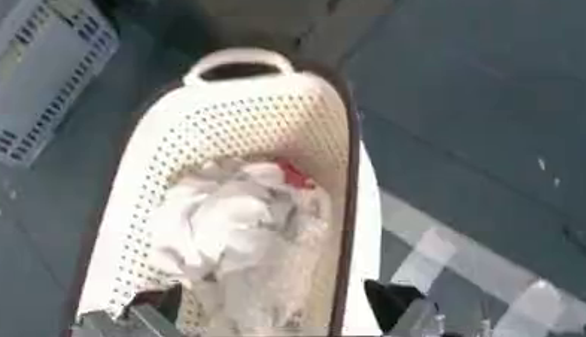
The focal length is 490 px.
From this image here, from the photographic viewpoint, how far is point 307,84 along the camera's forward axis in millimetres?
510

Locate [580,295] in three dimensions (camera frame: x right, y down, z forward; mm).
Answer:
(284, 127, 505)

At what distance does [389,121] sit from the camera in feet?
2.221

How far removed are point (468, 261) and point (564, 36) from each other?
0.305m

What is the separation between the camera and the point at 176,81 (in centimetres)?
56.4

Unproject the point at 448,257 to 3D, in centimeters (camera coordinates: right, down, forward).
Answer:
(17.5, 10.1, 57.1)

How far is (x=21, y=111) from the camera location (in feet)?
2.889

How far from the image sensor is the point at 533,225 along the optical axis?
55.0cm

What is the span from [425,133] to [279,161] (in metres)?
0.192

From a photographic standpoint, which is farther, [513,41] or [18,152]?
[18,152]

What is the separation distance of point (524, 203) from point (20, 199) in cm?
87.5

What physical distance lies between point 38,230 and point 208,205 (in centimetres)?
46.3

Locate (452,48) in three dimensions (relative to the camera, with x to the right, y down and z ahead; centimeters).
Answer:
(21.3, -16.2, 68.5)

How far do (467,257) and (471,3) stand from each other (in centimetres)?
35.7

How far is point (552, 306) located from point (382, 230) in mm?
194

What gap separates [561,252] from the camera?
52.8 cm

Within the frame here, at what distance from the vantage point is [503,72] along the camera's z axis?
2.103 ft

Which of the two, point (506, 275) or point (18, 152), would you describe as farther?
point (18, 152)

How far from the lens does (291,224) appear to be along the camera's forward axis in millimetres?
591

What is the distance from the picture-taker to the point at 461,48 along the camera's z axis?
2.226 feet
